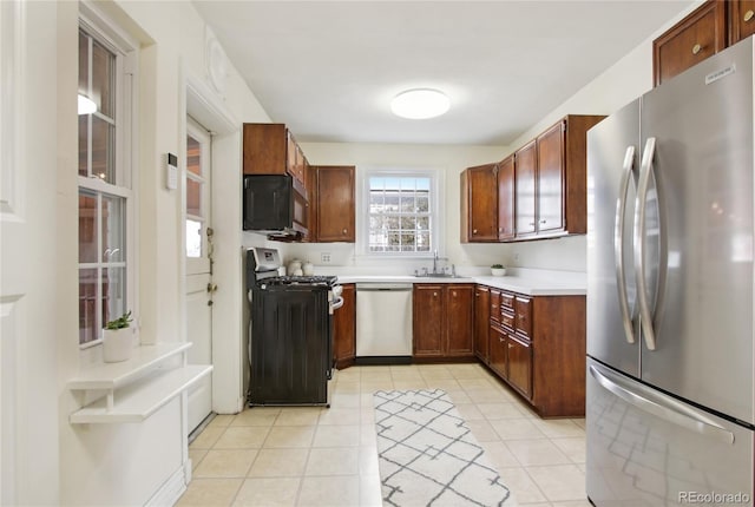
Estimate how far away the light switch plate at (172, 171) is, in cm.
170.5
